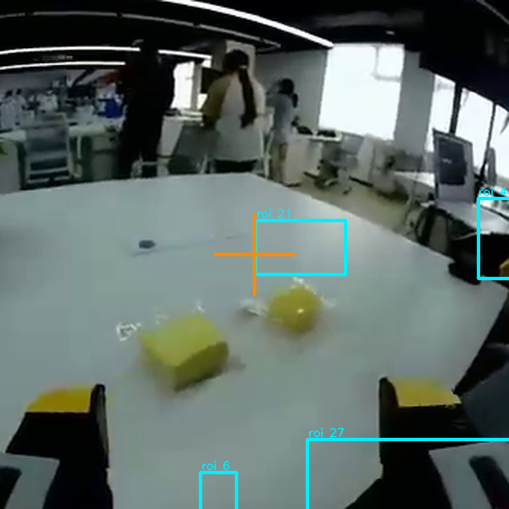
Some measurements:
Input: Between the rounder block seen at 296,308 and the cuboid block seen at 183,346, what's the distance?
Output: Roughly 18.1 cm in a straight line.
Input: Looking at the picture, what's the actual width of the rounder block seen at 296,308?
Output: That'd be about 7.5 cm.
